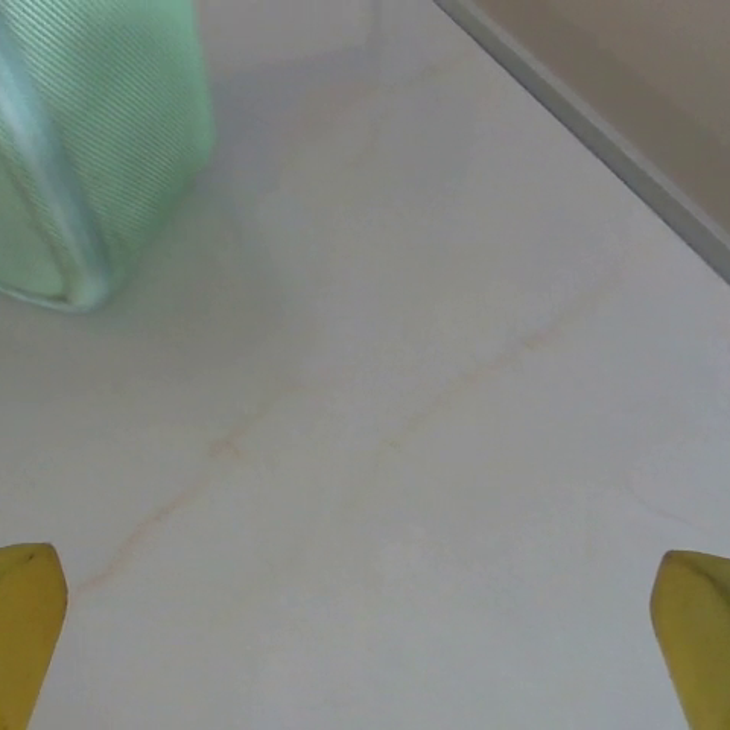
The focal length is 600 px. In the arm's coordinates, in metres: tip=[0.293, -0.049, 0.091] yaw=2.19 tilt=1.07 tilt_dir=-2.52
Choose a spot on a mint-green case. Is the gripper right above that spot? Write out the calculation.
Mint-green case: pixel (35, 137)
Where the gripper would land: (357, 658)
Error right in the image ≈ -0.085 m
Error up in the image ≈ 0.111 m
Image right, in the arm's axes = (cos(yaw), sin(yaw)) = (cos(2.19), sin(2.19)) = (-0.580, 0.814)
Image up, in the arm's axes = (-sin(yaw), cos(yaw)) = (-0.814, -0.580)
Move = error right × image right + error up × image up = -0.085 × (-0.580, 0.814) + 0.111 × (-0.814, -0.580) = (-0.041, -0.134) m
Target = tip + move = (0.293, -0.049) + (-0.041, -0.134) = (0.252, -0.183) m
Distance to move = √((-0.041)² + (-0.134)²) = 0.140 m
Lined up (within 0.02 m)? 0.140 ≥ 0.02, so no
